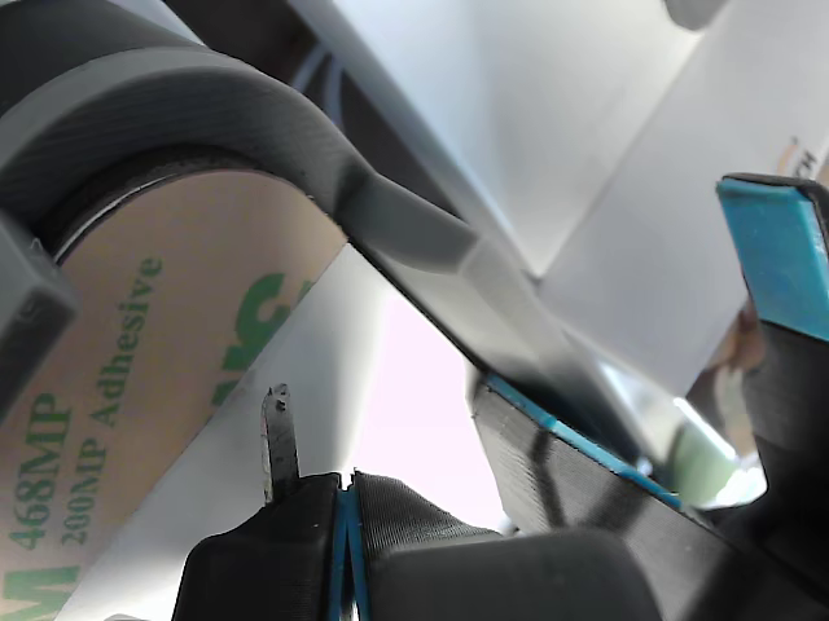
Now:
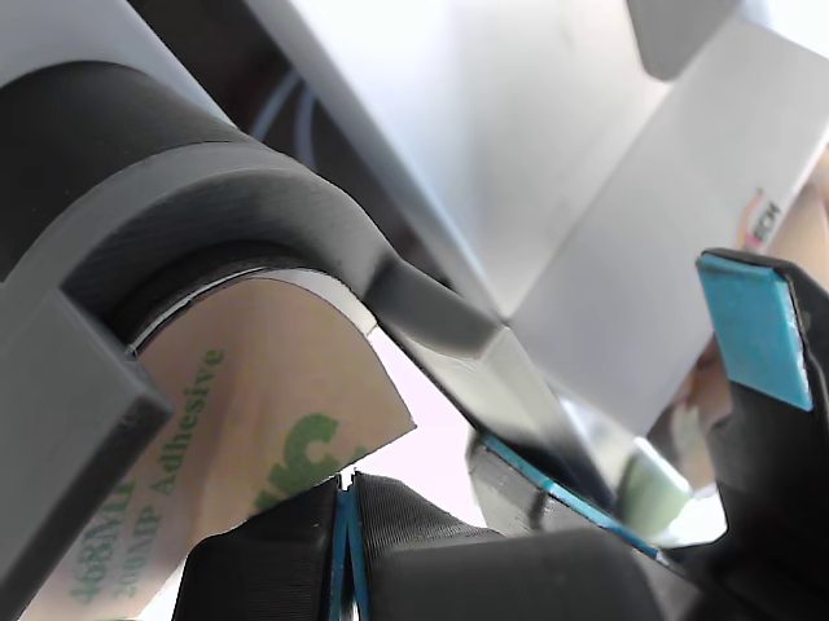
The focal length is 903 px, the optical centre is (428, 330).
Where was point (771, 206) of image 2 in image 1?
[807, 155]
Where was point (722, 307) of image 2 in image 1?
[746, 236]
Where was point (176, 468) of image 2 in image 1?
[119, 396]
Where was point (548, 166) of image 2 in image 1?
[575, 118]
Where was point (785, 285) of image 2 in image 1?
[810, 204]
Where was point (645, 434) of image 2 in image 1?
[685, 394]
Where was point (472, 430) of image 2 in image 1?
[472, 367]
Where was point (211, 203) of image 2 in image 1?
[148, 102]
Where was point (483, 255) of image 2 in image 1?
[510, 211]
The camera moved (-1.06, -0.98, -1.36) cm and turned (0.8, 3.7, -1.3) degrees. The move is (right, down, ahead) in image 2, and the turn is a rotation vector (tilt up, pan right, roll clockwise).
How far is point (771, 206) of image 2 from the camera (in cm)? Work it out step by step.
Match in image 1: (807, 155)
Lens distortion: too large to triangulate
Depth by eye ~ 33.4 cm
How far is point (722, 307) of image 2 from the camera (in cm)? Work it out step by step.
Match in image 1: (746, 236)
Lens distortion: too large to triangulate
Depth by eye ~ 17.9 cm
